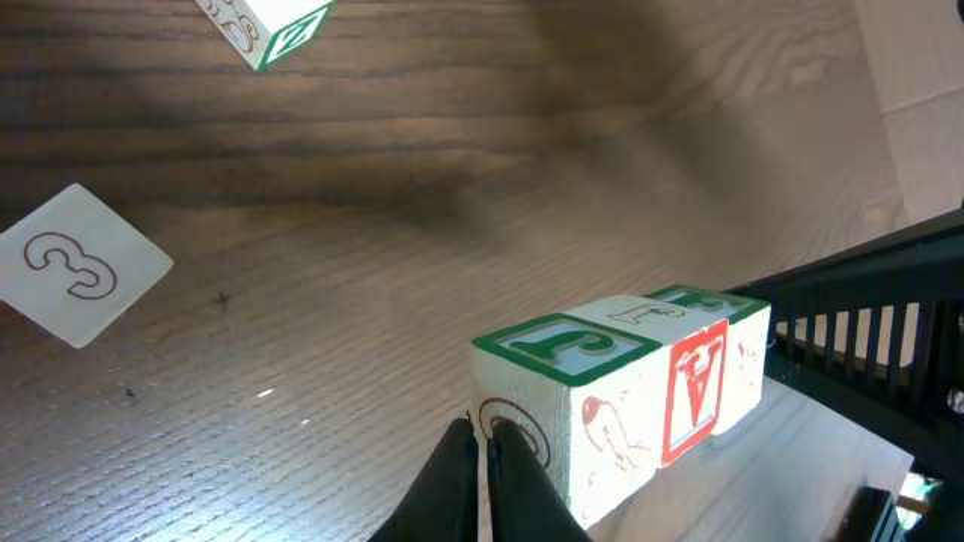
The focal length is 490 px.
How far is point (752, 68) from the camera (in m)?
0.424
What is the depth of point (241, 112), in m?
0.175
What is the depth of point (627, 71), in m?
0.315
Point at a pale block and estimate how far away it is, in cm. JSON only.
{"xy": [600, 375], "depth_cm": 8.9}
